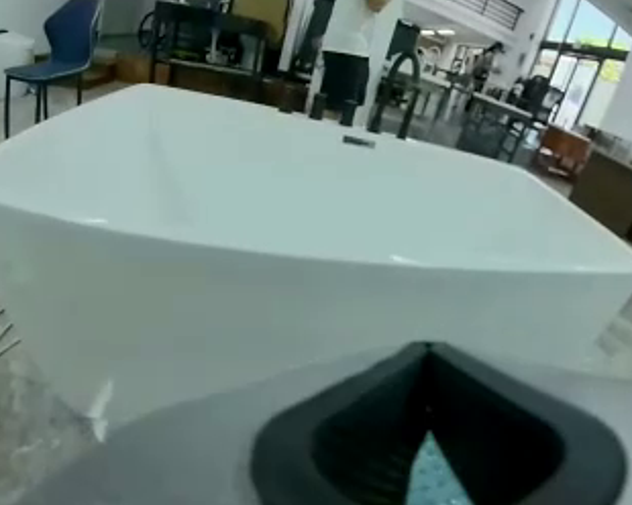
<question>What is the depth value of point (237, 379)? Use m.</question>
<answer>0.580 m</answer>
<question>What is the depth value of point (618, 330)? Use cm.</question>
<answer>110.9 cm</answer>
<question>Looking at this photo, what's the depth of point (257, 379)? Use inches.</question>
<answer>22.9 in</answer>
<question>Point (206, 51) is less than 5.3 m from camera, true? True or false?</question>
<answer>true</answer>
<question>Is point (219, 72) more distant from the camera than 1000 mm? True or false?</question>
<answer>true</answer>
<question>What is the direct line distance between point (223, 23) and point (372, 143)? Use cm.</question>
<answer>231.4 cm</answer>
